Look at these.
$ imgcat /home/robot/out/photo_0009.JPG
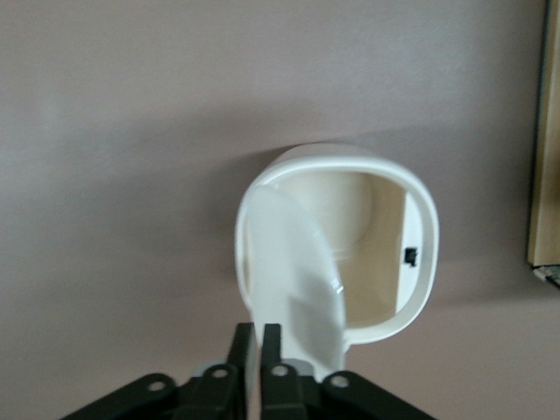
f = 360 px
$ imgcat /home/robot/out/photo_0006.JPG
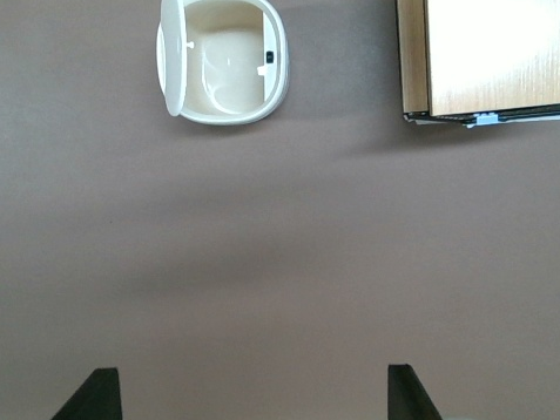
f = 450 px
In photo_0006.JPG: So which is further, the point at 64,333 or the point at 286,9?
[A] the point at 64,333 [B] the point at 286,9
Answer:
A
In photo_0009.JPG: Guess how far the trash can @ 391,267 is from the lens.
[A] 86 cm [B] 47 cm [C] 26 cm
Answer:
C
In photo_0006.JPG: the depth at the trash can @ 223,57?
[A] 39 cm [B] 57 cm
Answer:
B
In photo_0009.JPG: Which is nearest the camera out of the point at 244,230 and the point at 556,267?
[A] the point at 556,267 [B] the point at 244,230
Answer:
B
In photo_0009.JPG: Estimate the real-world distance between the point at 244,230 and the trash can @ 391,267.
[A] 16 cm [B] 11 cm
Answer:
B
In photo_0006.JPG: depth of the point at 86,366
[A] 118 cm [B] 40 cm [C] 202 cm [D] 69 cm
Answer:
D
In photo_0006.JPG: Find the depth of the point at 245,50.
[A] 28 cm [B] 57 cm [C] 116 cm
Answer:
B
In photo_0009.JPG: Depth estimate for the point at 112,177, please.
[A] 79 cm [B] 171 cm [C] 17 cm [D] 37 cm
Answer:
D
